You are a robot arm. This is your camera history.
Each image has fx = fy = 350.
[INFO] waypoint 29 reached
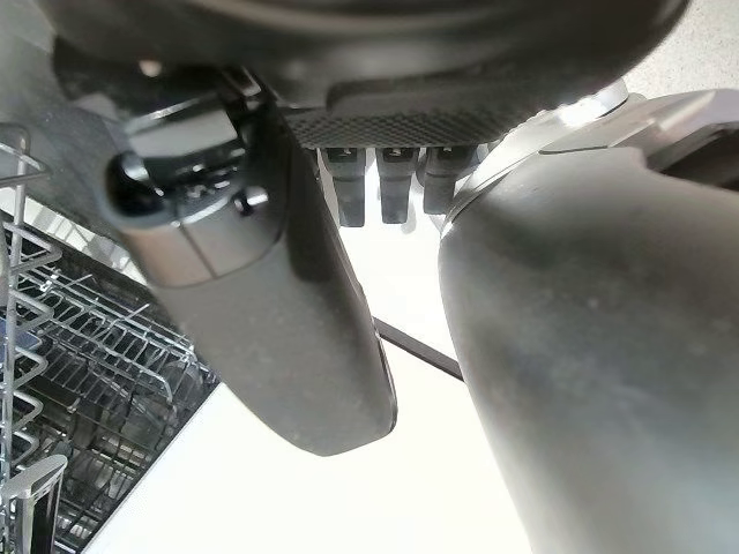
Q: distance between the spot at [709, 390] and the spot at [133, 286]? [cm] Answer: About 68 centimeters
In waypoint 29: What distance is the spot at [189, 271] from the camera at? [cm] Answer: About 5 centimeters
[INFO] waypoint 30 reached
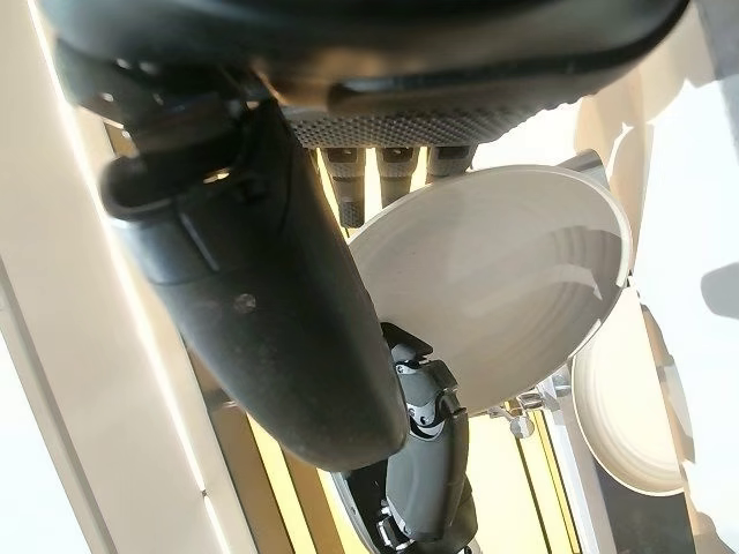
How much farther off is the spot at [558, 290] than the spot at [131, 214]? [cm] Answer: About 17 centimeters
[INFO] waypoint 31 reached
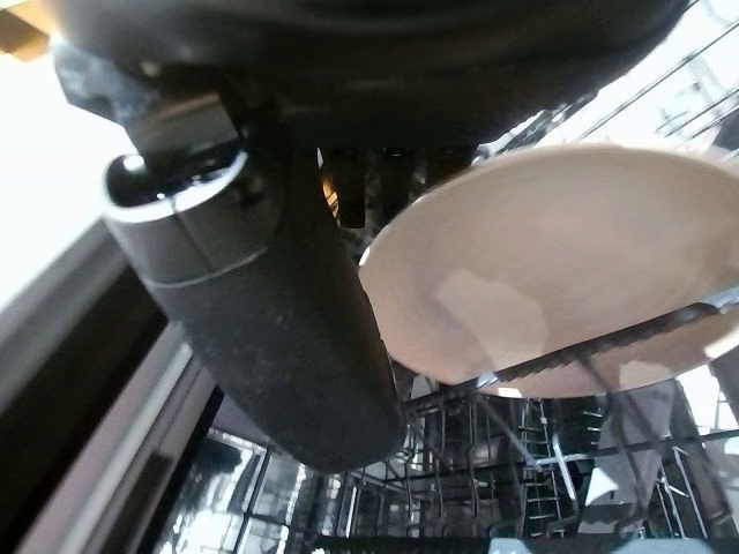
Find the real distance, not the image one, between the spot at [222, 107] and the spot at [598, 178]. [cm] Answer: About 11 centimeters
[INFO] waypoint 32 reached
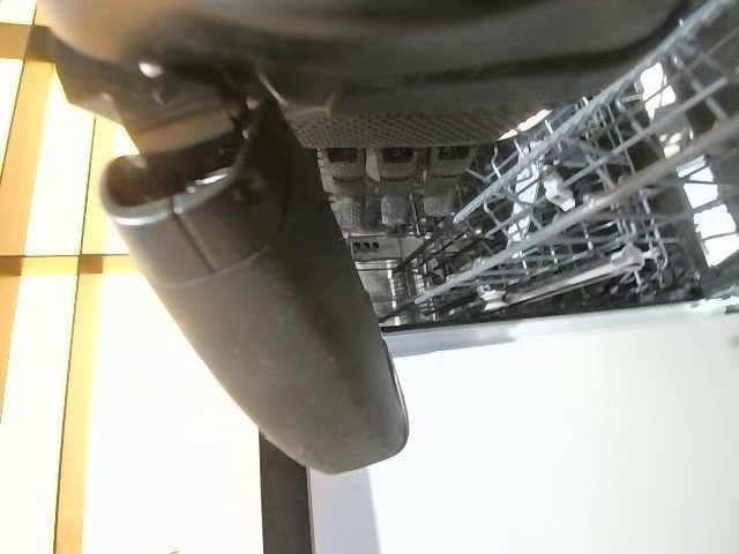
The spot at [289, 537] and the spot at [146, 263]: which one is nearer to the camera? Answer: The spot at [146, 263]
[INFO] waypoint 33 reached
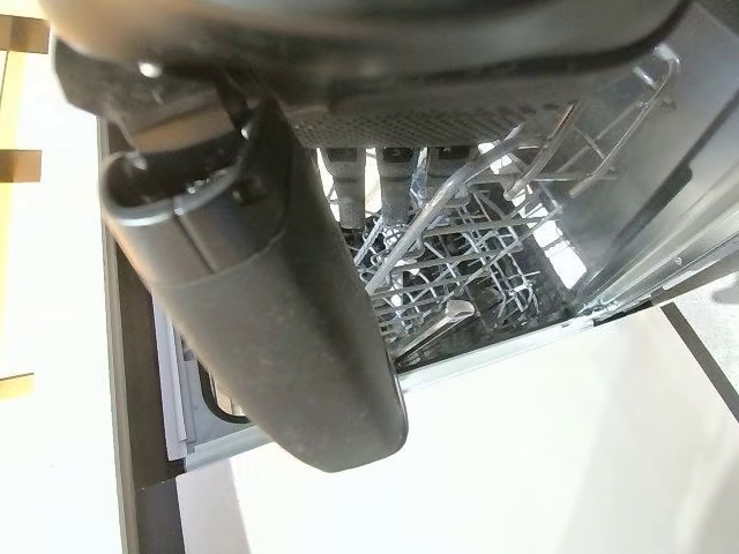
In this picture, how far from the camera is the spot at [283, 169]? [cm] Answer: About 5 centimeters
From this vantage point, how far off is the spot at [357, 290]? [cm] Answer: About 8 centimeters
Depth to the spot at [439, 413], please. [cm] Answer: About 37 centimeters
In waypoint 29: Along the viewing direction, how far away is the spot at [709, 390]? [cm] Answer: About 5 centimeters
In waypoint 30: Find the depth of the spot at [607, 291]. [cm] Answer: About 21 centimeters
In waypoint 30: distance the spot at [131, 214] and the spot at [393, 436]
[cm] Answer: About 7 centimeters
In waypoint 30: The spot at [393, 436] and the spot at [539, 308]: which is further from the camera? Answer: The spot at [539, 308]
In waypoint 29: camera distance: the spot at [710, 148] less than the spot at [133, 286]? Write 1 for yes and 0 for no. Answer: 1
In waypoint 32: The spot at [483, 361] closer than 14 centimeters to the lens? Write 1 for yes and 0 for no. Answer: 0
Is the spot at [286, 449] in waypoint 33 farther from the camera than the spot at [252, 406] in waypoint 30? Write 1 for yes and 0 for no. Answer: 1
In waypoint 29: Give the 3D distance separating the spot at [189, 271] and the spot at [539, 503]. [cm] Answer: About 7 centimeters
